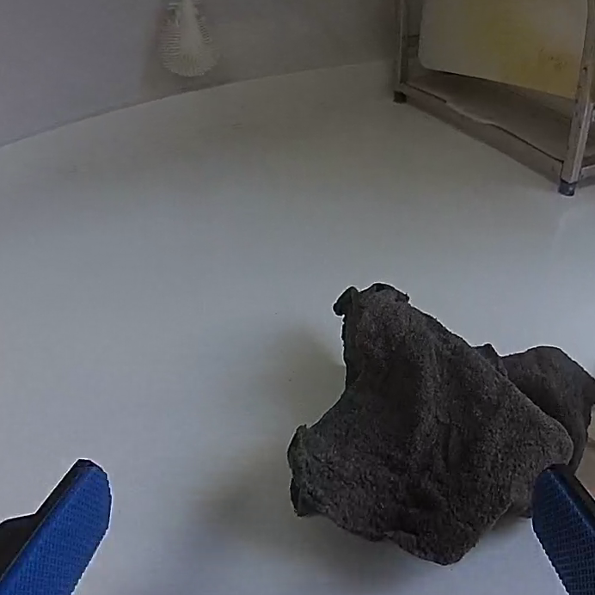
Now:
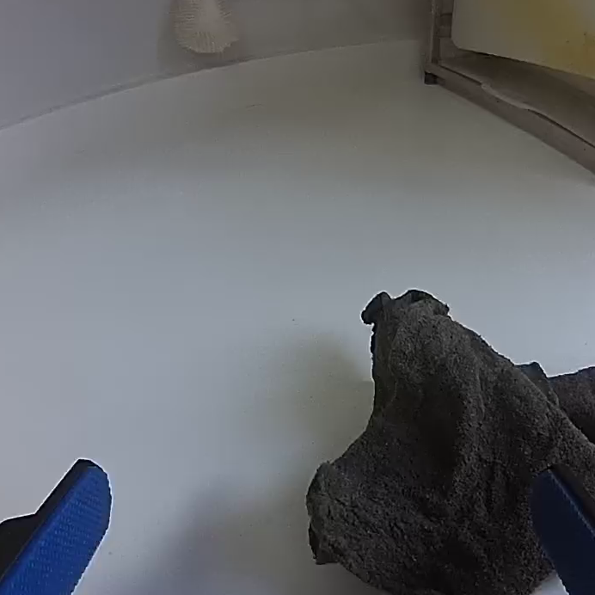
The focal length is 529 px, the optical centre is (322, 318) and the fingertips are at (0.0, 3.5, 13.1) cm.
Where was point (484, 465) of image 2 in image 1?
[441, 426]
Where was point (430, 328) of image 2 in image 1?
[391, 312]
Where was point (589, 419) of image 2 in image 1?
[535, 387]
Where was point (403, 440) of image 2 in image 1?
[370, 408]
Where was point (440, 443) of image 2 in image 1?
[402, 408]
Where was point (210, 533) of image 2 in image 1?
[201, 510]
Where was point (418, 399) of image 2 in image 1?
[382, 372]
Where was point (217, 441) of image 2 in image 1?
[207, 419]
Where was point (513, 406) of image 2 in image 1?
[465, 375]
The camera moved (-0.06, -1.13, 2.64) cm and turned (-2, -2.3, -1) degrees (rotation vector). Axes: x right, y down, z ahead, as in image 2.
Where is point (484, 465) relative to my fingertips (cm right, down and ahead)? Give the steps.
In image 1: (441, 426)
Lens distortion: too large to triangulate
Estimated depth ≈ 13.4 cm
Right of the camera ≈ 4.4 cm
Down from the camera ≈ 4.0 cm
From the fingertips = (right, down, depth) - fingertips = (4.4, 4.0, 13.4) - (0.0, 3.5, 13.1) = (4.4, 0.5, 0.3) cm
Between the fingers? maybe
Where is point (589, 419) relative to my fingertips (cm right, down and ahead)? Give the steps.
In image 1: (535, 387)
Lens distortion: too large to triangulate
Estimated depth ≈ 14.7 cm
Right of the camera ≈ 8.3 cm
Down from the camera ≈ 3.1 cm
From the fingertips = (right, down, depth) - fingertips = (8.3, 3.1, 14.7) - (0.0, 3.5, 13.1) = (8.3, -0.4, 1.6) cm
Between the fingers? no
